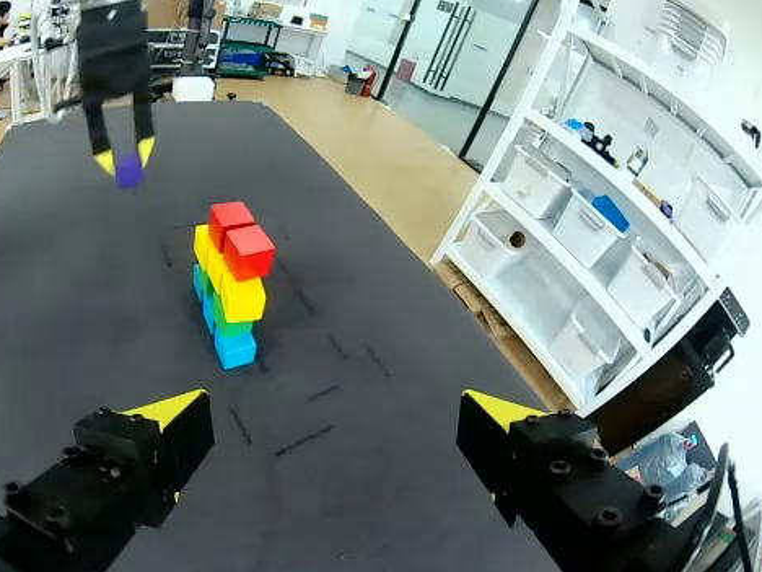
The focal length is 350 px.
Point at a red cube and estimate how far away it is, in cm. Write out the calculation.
Position in the image: (248, 246)
Edge pixels: (244, 227), (254, 278)
Span in pixels = √((254 - 244)² + (278 - 227)²) = 52 px
Real span ≈ 4.1 cm
Distance = focal length · real span / span in pixels = 350 · 4.1 / 52 = 27.6 cm
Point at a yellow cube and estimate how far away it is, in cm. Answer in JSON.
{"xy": [241, 295], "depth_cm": 26.3}
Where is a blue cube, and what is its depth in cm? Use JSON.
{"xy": [236, 351], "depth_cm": 29.0}
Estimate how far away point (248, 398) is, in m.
0.287
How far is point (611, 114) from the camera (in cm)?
121.2
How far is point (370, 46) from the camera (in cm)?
364.4
